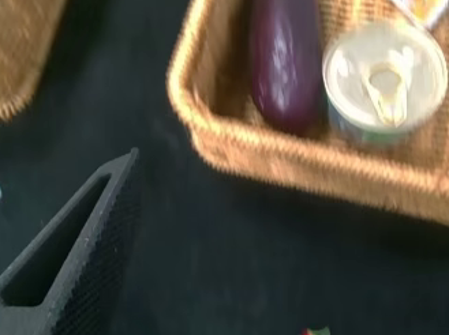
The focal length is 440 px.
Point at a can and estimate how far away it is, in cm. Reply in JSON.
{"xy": [385, 63], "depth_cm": 24.4}
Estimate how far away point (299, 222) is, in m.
0.27
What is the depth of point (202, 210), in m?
0.27
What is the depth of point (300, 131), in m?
0.25
